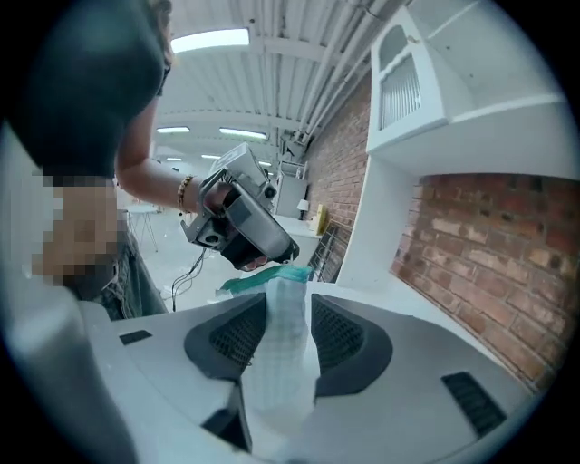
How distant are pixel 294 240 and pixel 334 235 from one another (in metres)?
0.388

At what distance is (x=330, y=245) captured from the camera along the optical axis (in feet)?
4.062

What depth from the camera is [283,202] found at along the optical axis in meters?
2.590

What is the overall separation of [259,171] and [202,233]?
0.381 ft

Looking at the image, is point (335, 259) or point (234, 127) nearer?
point (335, 259)

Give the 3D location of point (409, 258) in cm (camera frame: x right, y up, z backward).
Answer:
(52.1, -12.9, -47.5)

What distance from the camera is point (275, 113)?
2.407 m

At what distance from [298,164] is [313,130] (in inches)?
33.73

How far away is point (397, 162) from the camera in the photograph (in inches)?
15.17

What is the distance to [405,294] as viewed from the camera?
15.25 inches

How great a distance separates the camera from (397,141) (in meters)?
0.272

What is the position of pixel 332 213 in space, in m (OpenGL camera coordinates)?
(0.453, 0.167, -1.403)

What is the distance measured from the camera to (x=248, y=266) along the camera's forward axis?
171mm

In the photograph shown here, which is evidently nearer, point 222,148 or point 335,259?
point 335,259

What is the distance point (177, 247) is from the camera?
6.551ft

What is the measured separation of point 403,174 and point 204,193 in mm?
638

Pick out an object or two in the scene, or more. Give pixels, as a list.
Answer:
- pouch (283,372)

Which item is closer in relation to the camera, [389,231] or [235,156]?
[235,156]
